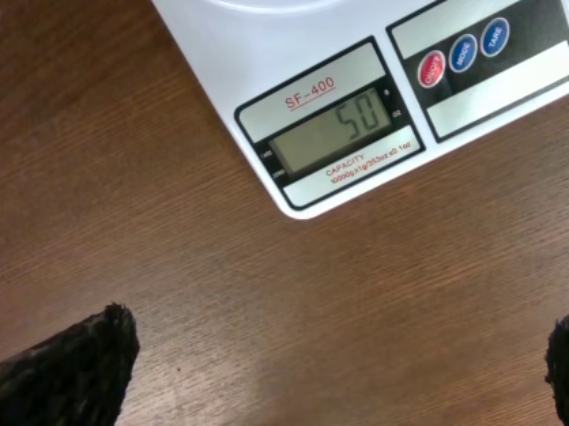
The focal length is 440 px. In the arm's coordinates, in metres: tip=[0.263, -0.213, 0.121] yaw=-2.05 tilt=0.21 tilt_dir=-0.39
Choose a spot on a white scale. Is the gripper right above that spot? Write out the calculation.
White scale: at (369, 56)
Spot straight below the gripper: (353, 194)
Error right in the picture ≈ 0.006 m
Error up in the picture ≈ 0.062 m
Picture right, in the arm's axes = (cos(yaw), sin(yaw)) = (cos(-2.05), sin(-2.05)) = (-0.461, -0.887)
Picture up, in the arm's axes = (-sin(yaw), cos(yaw)) = (0.887, -0.461)
Move = error right × picture right + error up × picture up = 0.006 × (-0.461, -0.887) + 0.062 × (0.887, -0.461) = (0.052, -0.034) m
Target = tip + move = (0.263, -0.213) + (0.052, -0.034) = (0.315, -0.247) m
Length of the move = √(0.052² + (-0.034)²) = 0.062 m
Lined up (within 0.02 m)? 0.062 ≥ 0.02, so no
